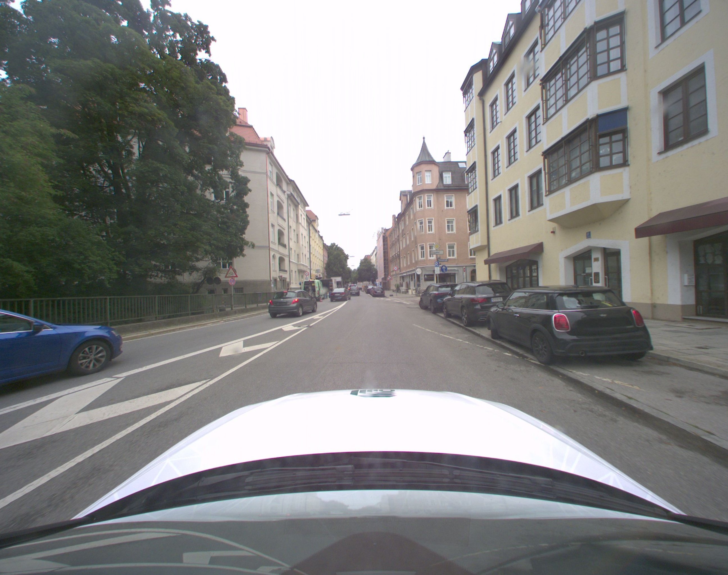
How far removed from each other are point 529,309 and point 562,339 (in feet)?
3.68

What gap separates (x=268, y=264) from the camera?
32551mm

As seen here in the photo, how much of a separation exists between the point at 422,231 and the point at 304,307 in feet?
97.9

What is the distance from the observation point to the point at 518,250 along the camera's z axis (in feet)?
49.3

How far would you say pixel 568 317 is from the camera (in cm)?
483

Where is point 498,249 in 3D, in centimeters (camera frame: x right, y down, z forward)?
(858, -236, 1804)

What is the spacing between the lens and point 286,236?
41.5m

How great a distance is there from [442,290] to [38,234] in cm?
1802

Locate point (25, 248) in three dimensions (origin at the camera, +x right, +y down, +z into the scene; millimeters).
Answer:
(-14518, -1554, 11493)

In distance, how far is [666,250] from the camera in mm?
8252

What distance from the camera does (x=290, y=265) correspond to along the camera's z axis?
43.6m

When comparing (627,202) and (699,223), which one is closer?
(699,223)

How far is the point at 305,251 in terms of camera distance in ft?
177

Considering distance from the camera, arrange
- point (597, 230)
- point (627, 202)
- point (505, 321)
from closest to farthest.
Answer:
point (505, 321) < point (627, 202) < point (597, 230)

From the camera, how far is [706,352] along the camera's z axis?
194 inches

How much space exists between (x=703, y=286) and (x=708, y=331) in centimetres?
238

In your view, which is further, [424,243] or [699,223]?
[424,243]

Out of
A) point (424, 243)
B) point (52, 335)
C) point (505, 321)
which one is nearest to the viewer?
point (52, 335)

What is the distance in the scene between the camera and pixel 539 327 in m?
5.16

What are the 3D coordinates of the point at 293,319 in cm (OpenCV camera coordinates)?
(-384, 167, 1373)

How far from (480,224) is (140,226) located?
23.0 meters

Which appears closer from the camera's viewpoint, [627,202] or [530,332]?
[530,332]

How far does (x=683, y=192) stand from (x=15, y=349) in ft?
49.6
